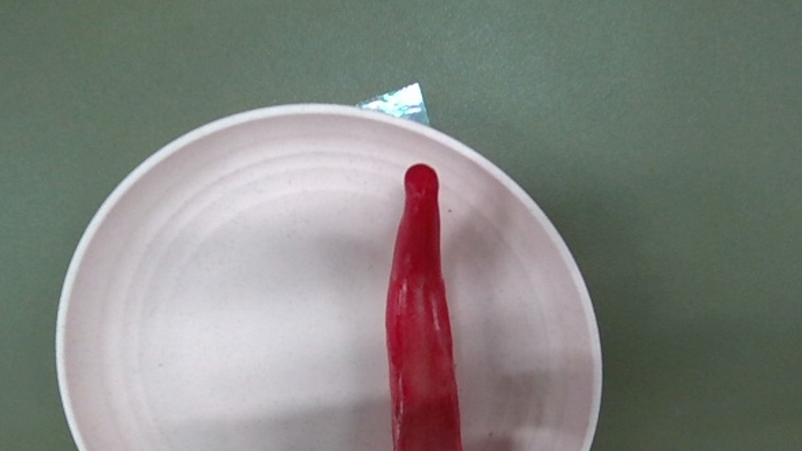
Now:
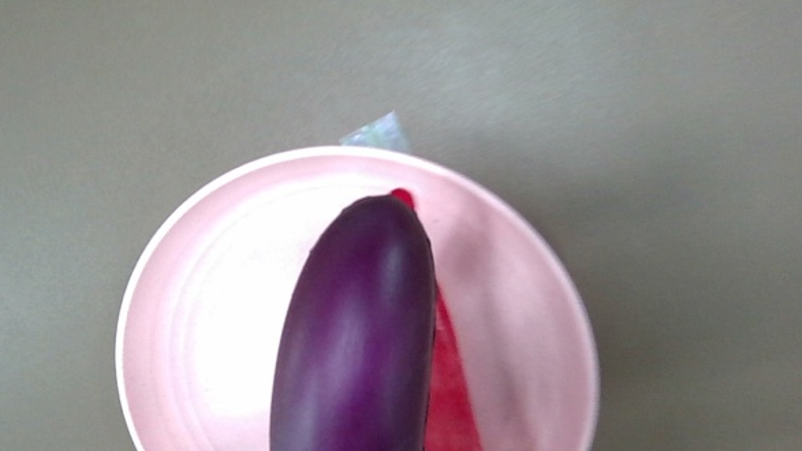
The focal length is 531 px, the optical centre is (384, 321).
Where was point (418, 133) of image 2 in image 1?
[445, 111]
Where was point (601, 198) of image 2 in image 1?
[625, 213]
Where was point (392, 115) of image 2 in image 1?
[419, 86]
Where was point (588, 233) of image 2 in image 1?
[605, 248]
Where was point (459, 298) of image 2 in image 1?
[461, 299]
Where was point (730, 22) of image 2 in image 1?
[786, 48]
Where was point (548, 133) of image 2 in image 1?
[582, 134]
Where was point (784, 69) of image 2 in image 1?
out of view
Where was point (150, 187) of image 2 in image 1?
[127, 123]
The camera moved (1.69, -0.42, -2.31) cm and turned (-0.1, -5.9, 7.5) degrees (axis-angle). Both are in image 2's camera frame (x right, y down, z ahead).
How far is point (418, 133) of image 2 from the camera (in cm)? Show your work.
Match in image 1: (445, 111)
Lens distortion: small
Without the rotation = (445, 111) rotated by (0.1, 5.9, -7.5) degrees = (472, 97)
Parallax in x = 472 - 418 = 54 px
Pixels from centre = 472 - 384 = 88 px
Depth = (focal length × move right - pixels from centre × move ahead) / parallax = (531 × 1.69 - 88 × (-2.31)) / 54 = (897.39 - (-203.28)) / 54 = 1100.67 / 54 = 20.4 cm
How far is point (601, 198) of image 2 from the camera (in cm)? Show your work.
Match in image 1: (625, 213)
Lens distortion: small
Without the rotation = (625, 213) rotated by (0.1, 5.9, -7.5) degrees = (677, 170)
Parallax in x = 677 - 601 = 76 px
Pixels from centre = 677 - 384 = 293 px
Depth = (focal length × move right - pixels from centre × move ahead) / parallax = (531 × 1.69 - 293 × (-2.31)) / 76 = (897.39 - (-676.83)) / 76 = 1574.22 / 76 = 20.7 cm
